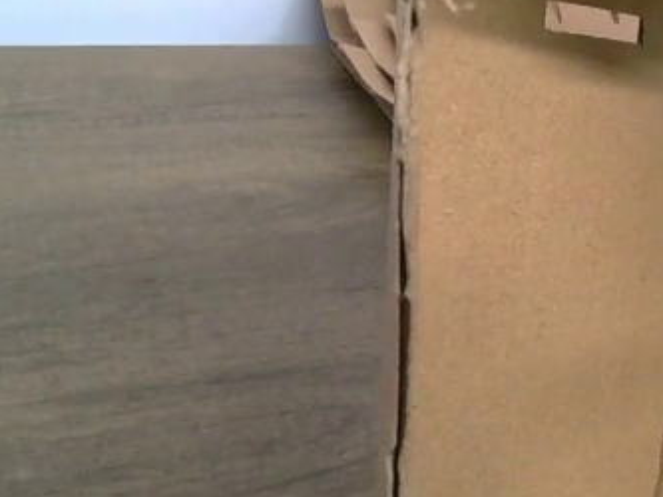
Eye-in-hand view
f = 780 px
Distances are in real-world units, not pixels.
spatial distance pixel (450, 10) to pixel (265, 446):
7 inches
measured depth of pixel (450, 10):
5 inches
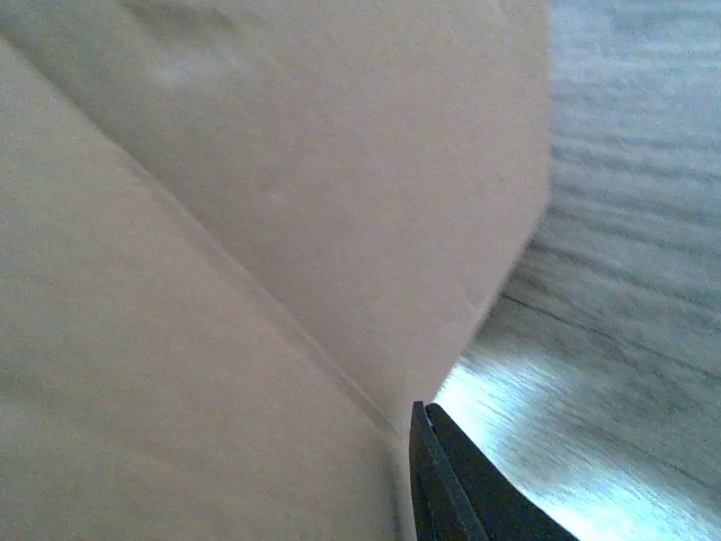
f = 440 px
spatial distance pixel (586, 30) to pixel (555, 168):
2 inches
measured depth of pixel (603, 177):
6 inches
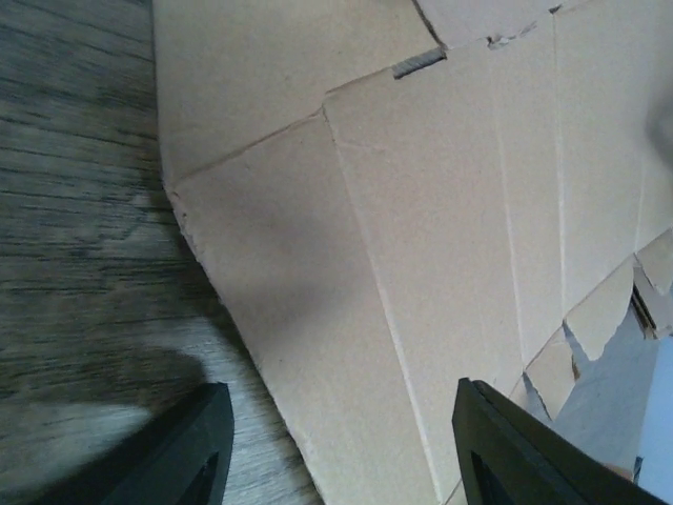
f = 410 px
spatial distance pixel (348, 64) to pixel (207, 303):
3 inches
measured depth of pixel (456, 266):
7 inches
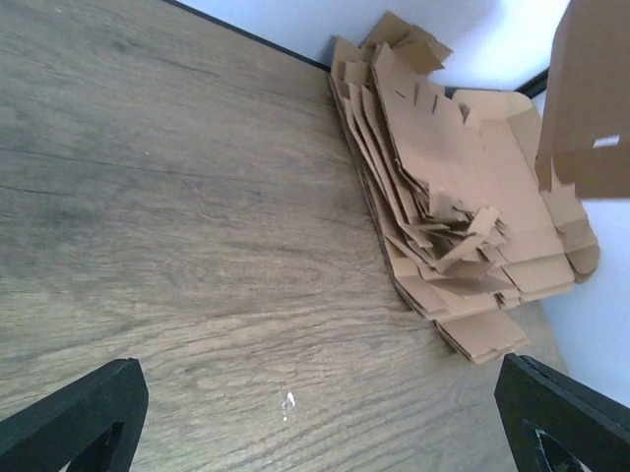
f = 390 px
spatial distance pixel (464, 158) to pixel (193, 330):
23 inches
measured depth of pixel (488, 53):
28 inches
